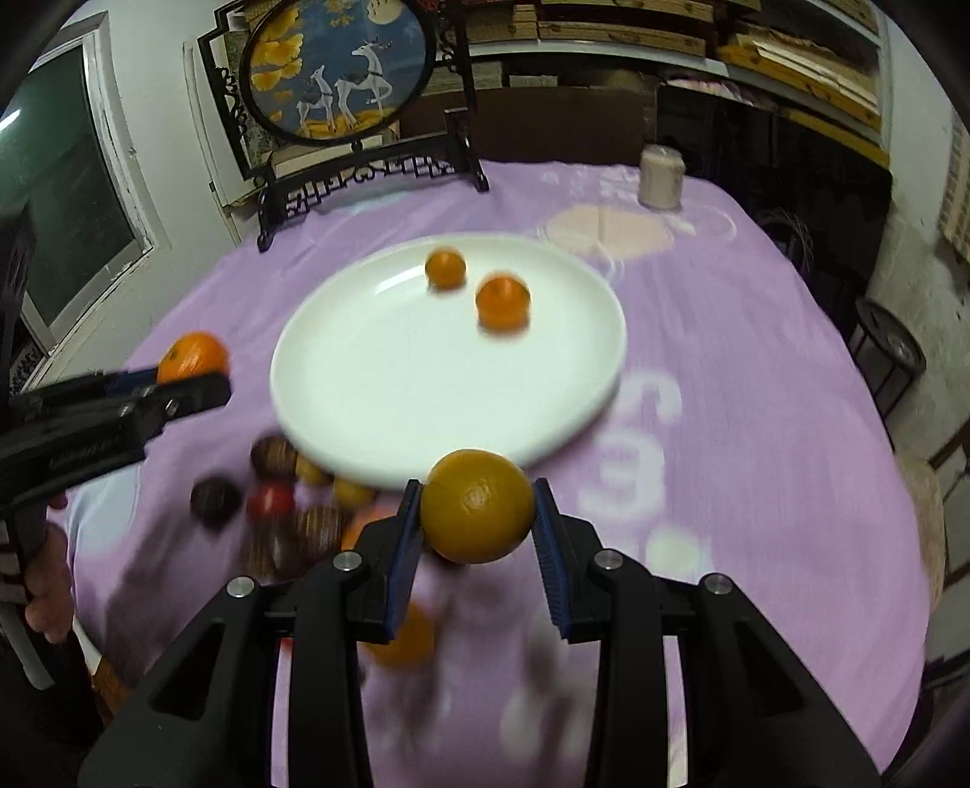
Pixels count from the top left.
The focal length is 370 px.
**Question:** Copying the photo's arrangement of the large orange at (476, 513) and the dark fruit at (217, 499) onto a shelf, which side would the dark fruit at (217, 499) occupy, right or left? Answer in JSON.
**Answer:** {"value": "left"}

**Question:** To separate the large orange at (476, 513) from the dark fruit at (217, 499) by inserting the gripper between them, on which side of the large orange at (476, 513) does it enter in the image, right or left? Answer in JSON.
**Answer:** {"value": "left"}

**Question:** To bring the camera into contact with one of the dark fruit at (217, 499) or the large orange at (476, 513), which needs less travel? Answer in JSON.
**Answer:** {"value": "the large orange"}

